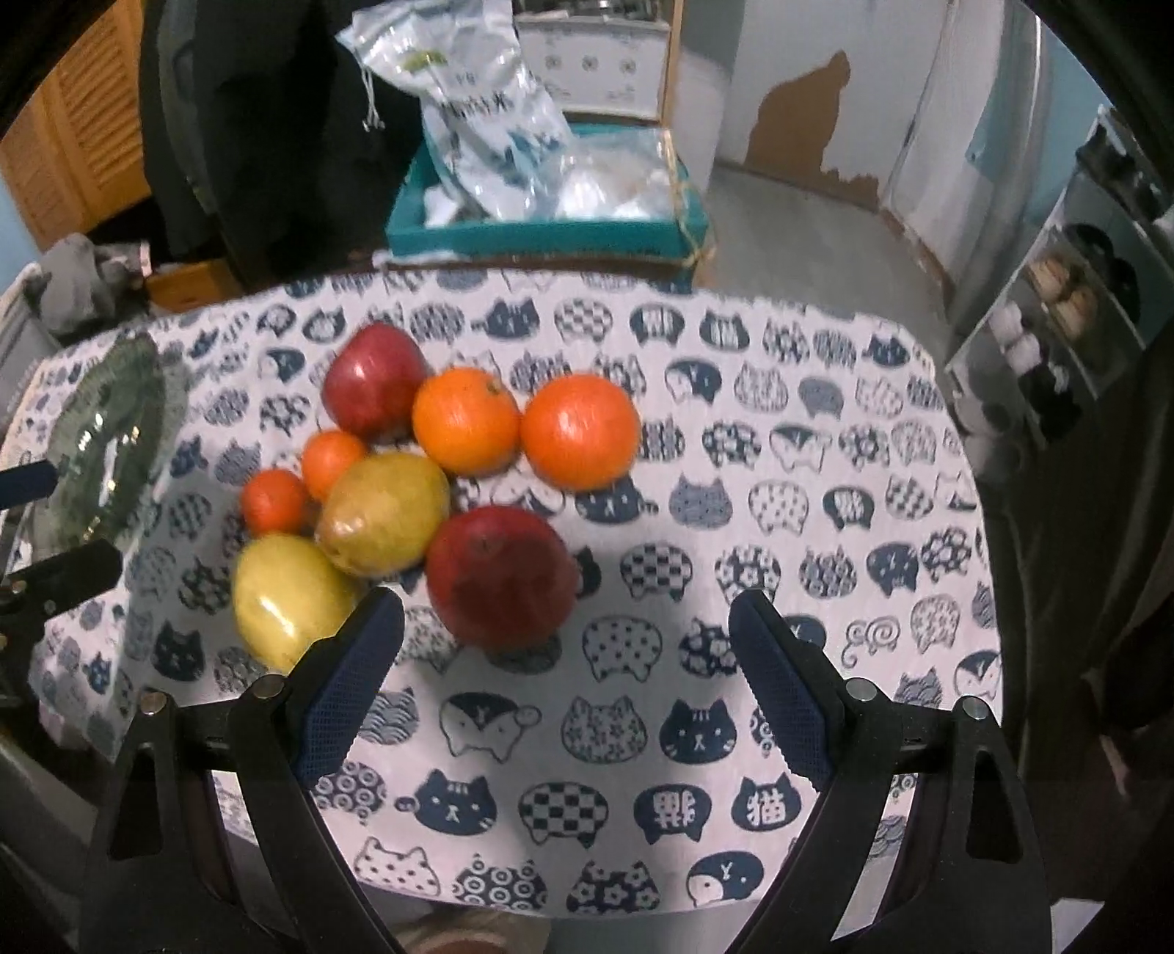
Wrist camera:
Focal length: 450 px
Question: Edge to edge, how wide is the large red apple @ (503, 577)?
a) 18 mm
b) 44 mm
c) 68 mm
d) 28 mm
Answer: c

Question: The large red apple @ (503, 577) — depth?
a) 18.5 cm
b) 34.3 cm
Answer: a

